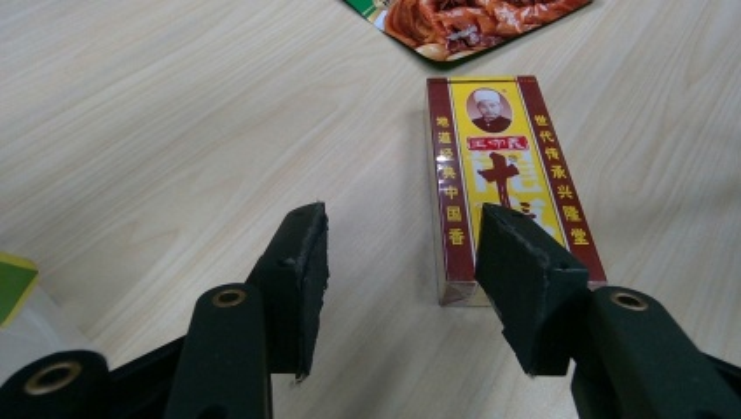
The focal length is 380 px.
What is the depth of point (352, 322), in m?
0.157
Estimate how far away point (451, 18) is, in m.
0.260
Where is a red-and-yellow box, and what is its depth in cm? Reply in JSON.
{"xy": [497, 161], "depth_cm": 16.9}
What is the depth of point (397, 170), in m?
0.200
